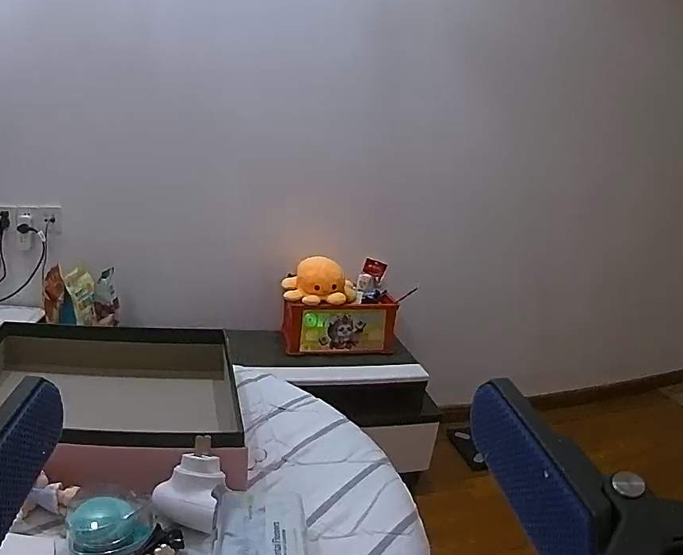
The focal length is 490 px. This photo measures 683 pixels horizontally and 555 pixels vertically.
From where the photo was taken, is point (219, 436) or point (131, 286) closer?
point (219, 436)

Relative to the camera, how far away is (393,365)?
141.4 centimetres

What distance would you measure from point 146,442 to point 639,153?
86.91 inches

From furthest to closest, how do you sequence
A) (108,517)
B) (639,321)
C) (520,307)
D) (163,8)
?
(639,321), (520,307), (163,8), (108,517)

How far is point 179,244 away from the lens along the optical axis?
1.482 metres

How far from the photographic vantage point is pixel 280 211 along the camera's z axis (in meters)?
1.537

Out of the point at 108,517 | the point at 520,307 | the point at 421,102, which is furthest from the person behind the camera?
the point at 520,307

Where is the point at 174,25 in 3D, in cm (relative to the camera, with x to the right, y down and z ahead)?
(-50.2, -78.9, 131.8)

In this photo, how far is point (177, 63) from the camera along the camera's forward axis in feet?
4.427

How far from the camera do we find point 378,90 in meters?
1.520

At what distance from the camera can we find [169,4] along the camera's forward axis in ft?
4.249

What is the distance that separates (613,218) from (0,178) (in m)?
2.361

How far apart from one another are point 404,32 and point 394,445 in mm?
1312

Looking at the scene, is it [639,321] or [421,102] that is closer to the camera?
[421,102]

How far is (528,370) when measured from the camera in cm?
192.3

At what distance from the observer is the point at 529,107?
1663 millimetres

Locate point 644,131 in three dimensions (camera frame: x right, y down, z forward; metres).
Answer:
(1.389, -0.611, 1.817)

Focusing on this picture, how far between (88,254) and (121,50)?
0.671 meters

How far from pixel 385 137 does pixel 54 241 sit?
114.2 cm

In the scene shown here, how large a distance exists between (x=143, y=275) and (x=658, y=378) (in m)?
2.492

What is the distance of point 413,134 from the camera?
1583 millimetres

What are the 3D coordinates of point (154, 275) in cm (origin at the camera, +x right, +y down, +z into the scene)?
(-59.6, -0.3, 148.3)

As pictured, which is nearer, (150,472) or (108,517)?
(108,517)
